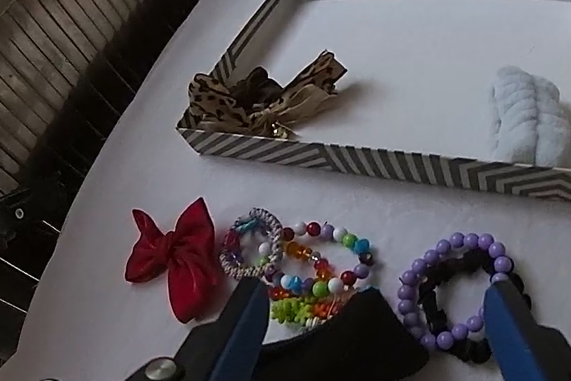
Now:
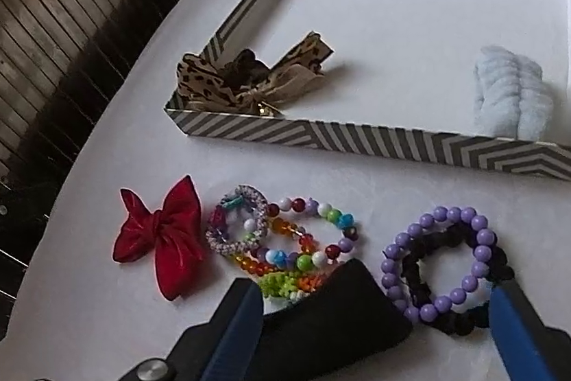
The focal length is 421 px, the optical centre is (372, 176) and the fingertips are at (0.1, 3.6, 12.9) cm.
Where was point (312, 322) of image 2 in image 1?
[328, 349]
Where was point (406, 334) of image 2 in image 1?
[423, 363]
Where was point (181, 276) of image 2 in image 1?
[195, 299]
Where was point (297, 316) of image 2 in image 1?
[312, 342]
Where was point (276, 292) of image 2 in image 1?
[292, 318]
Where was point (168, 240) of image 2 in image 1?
[182, 262]
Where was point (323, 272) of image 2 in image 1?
[339, 299]
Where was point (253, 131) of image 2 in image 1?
[266, 152]
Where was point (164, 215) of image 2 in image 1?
[176, 237]
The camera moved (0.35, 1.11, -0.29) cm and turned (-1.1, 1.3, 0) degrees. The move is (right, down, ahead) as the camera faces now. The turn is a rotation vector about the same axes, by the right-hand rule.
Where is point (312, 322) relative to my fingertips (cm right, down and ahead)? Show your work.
In image 1: (328, 349)
Lens distortion: too large to triangulate
Depth by eye ≈ 20.4 cm
Right of the camera ≈ -3.1 cm
Down from the camera ≈ 7.4 cm
Offset = (right, down, depth) - fingertips = (-3.1, 7.4, 20.4) - (0.1, 3.6, 12.9) = (-3.2, 3.8, 7.5) cm
Between the fingers? no
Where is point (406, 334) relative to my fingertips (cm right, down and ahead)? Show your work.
In image 1: (423, 363)
Lens distortion: too large to triangulate
Depth by eye ≈ 20.3 cm
Right of the camera ≈ 1.7 cm
Down from the camera ≈ 8.0 cm
Offset = (right, down, depth) - fingertips = (1.7, 8.0, 20.3) - (0.1, 3.6, 12.9) = (1.6, 4.4, 7.4) cm
Between the fingers? no
